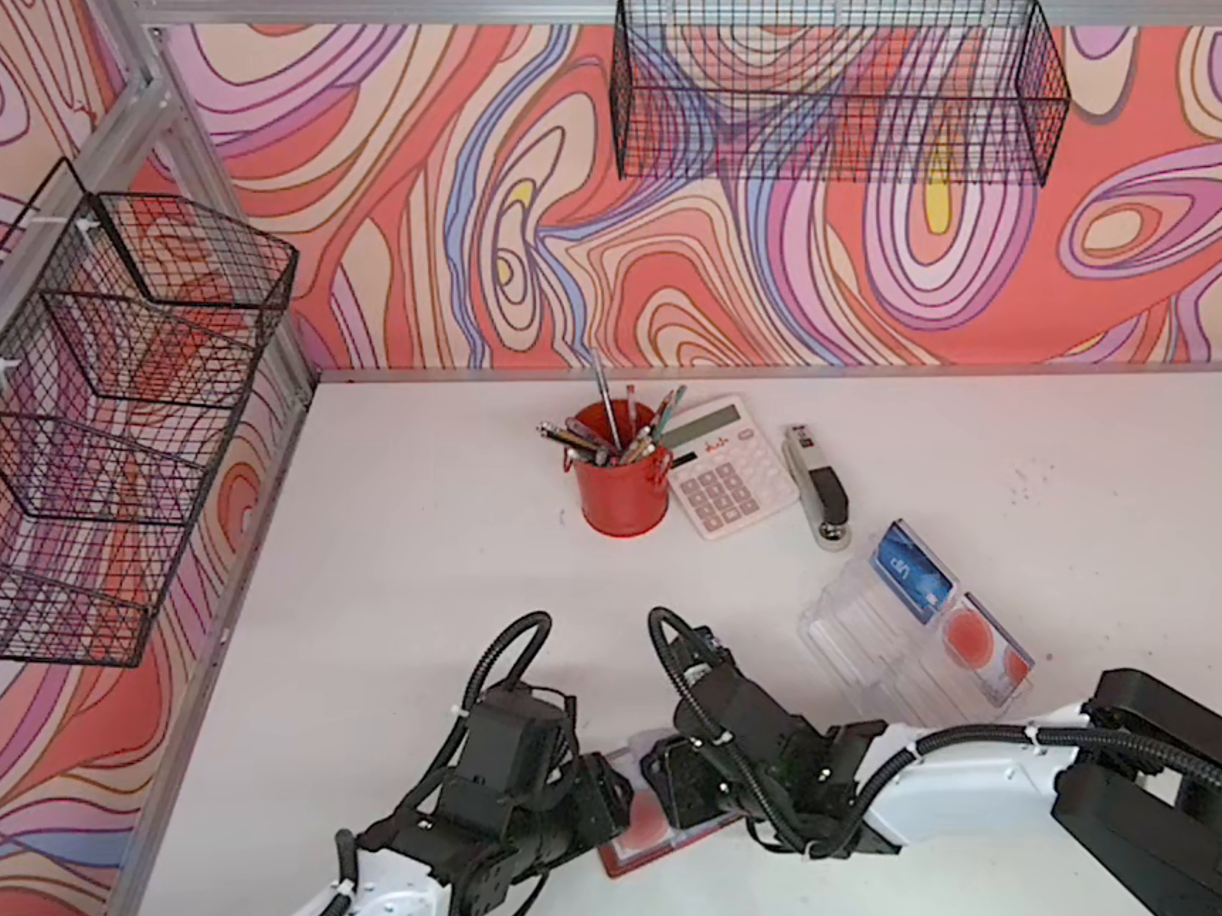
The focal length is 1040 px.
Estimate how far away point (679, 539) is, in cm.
109.5
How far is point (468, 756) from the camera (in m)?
0.686
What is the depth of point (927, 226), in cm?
114.4
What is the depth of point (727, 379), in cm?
127.1
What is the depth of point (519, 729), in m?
0.680
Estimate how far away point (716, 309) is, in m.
1.223
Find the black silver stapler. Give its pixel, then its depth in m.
(827, 498), 1.059 m
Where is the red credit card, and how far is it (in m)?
(974, 637), 0.902 m
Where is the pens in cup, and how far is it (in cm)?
(617, 440), 105.6 cm
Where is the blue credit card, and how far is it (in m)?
(905, 563), 0.955 m
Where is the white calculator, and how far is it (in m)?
(737, 481), 1.114 m
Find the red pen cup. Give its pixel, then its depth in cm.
(620, 460), 98.7 cm
